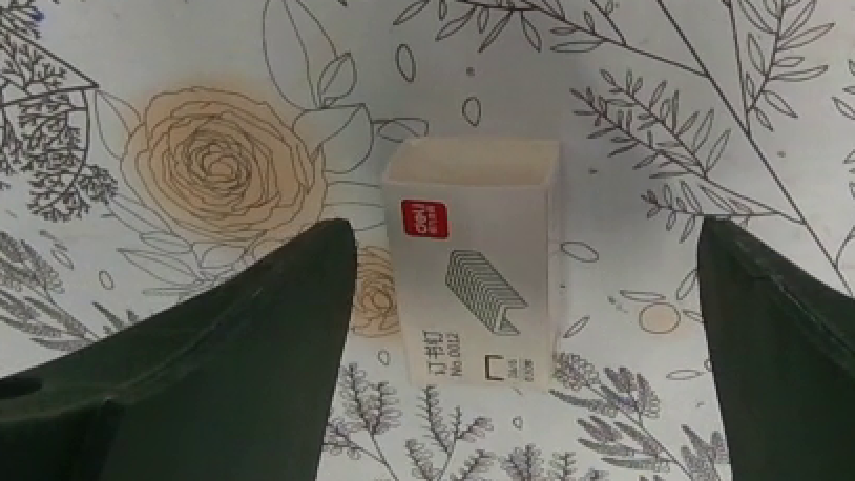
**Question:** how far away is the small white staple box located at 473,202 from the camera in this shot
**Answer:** 0.149 m

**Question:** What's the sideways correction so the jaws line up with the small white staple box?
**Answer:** left by 0.009 m

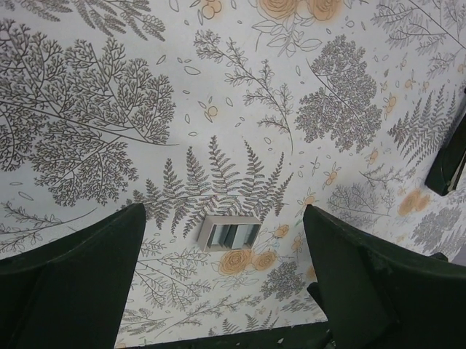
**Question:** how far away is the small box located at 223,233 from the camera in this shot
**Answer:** 0.253 m

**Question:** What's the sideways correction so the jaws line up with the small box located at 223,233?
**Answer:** left by 0.002 m

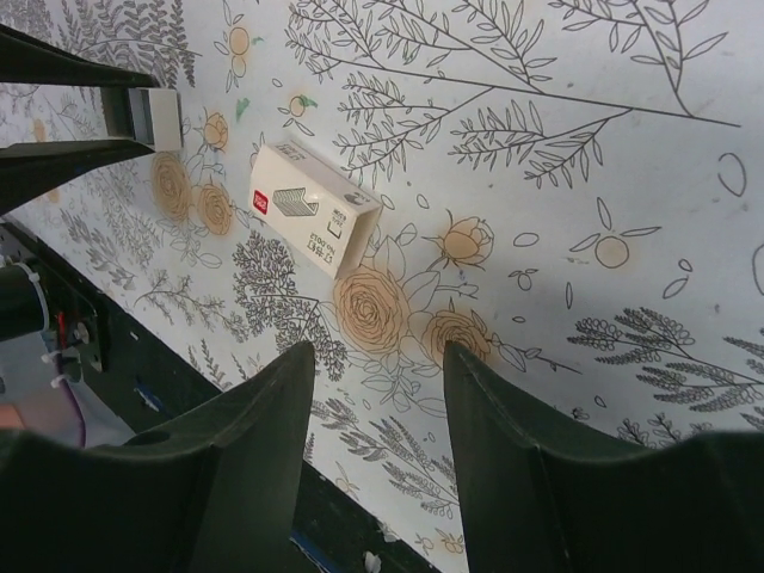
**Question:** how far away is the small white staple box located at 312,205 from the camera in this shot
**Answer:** 0.178 m

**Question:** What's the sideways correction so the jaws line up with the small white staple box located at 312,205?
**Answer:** left by 0.026 m

